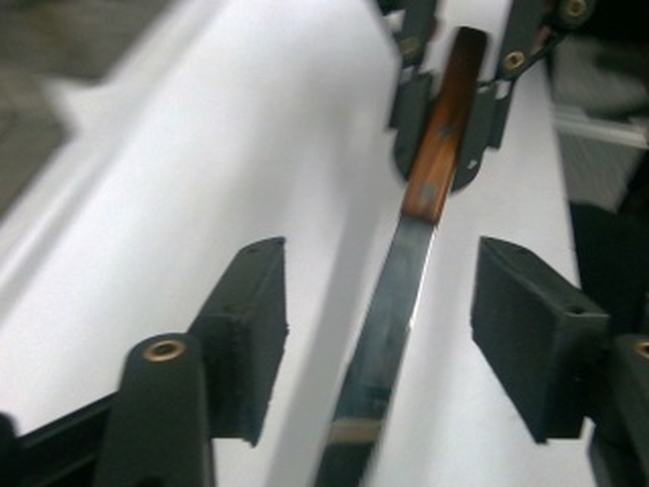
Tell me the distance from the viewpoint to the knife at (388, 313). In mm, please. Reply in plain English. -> The knife at (388, 313) sits 119 millimeters from the camera.
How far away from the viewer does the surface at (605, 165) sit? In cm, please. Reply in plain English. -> The camera is separated from the surface at (605, 165) by 98.2 centimeters.
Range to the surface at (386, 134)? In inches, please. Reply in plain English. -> Relative to the camera, the surface at (386, 134) sits at a depth of 9.8 inches.
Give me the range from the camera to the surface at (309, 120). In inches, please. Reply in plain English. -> From the viewpoint of this photo, the surface at (309, 120) is 10.0 inches away.
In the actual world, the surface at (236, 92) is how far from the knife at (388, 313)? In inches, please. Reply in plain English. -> The knife at (388, 313) lies at a distance from the surface at (236, 92) of about 7.8 inches.
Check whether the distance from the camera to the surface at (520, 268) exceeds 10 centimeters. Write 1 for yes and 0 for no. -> 0
